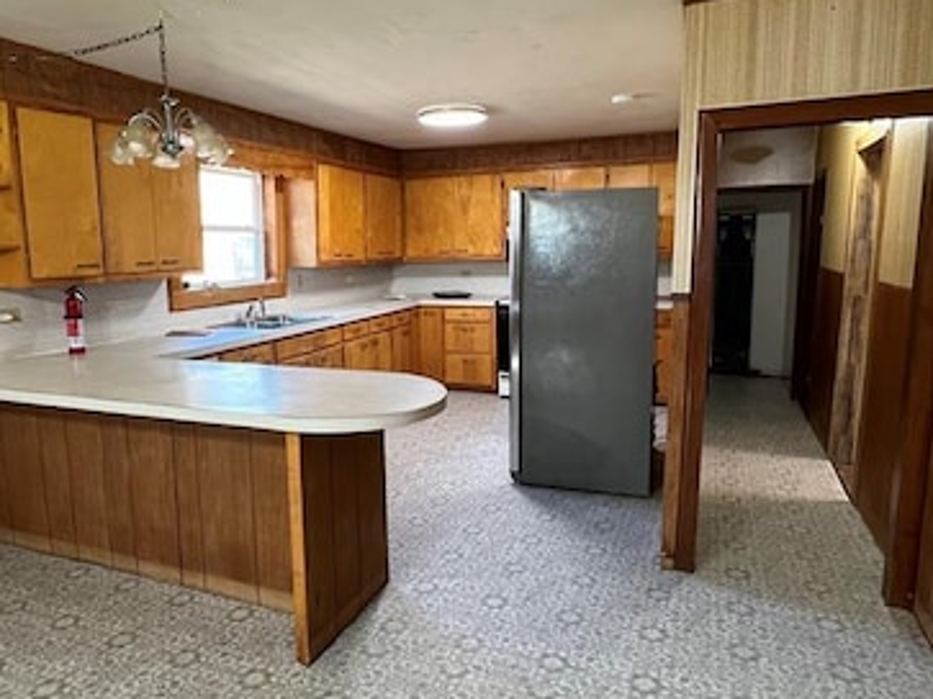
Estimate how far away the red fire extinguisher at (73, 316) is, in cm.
352.9
